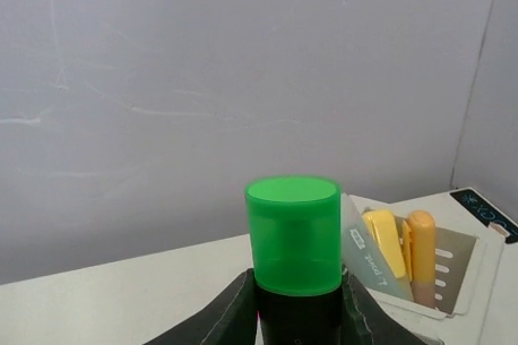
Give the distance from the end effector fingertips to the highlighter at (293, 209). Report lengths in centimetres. The gap from the gripper tips to the highlighter at (293, 209) is around 4.3cm.
